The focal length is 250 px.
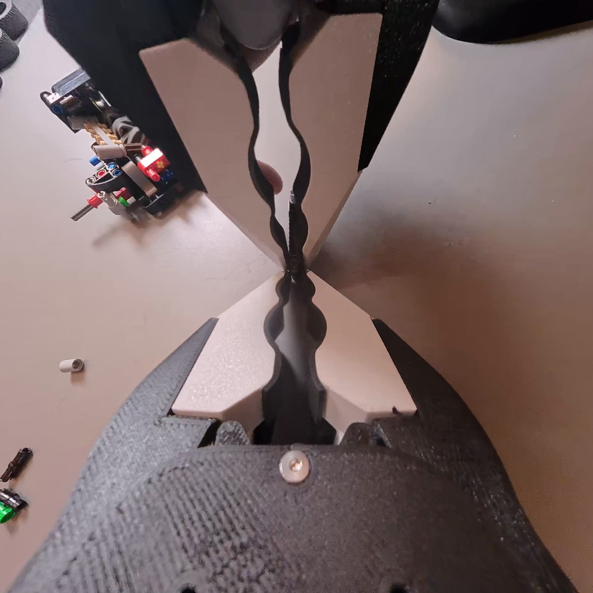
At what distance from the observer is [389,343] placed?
0.280 ft

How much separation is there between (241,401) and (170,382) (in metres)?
0.022

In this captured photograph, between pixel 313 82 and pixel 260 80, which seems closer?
pixel 313 82

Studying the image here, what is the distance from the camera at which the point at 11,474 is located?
13.4cm

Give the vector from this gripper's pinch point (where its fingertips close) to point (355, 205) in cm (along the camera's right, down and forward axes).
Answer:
(4.0, -4.7, 1.5)

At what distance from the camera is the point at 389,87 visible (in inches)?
2.94

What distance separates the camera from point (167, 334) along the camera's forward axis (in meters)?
0.154

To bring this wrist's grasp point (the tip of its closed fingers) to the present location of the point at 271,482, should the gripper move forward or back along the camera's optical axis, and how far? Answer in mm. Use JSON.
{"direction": "back", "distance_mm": 105}

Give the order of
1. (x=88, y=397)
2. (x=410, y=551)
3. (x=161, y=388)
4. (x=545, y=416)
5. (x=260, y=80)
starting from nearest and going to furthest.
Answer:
1. (x=410, y=551)
2. (x=161, y=388)
3. (x=545, y=416)
4. (x=88, y=397)
5. (x=260, y=80)

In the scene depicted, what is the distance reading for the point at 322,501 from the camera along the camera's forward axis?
0.045m

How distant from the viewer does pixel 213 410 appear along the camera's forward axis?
64 mm

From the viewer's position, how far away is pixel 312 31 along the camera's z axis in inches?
2.59

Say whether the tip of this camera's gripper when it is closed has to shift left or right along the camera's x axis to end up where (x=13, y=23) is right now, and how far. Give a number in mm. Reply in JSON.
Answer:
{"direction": "left", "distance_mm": 289}

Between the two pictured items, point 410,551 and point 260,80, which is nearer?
point 410,551

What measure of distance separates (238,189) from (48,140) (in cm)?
24.2

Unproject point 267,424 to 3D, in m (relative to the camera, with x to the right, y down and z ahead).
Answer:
(-0.015, 0.069, 0.134)

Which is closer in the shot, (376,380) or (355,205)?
(376,380)

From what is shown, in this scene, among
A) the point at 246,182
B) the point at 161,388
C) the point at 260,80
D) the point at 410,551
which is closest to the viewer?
the point at 410,551

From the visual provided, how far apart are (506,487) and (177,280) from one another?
17.3cm

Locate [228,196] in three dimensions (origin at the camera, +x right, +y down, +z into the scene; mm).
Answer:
(-26, -39, 97)

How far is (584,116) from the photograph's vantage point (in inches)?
6.68

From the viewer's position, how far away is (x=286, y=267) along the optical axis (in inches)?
5.46

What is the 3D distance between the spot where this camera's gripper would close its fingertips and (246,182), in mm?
68

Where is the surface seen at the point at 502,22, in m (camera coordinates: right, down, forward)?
(0.157, -0.208, 0.189)

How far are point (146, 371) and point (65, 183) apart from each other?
0.170m

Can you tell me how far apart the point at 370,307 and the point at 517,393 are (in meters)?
0.084

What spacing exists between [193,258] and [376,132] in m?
0.131
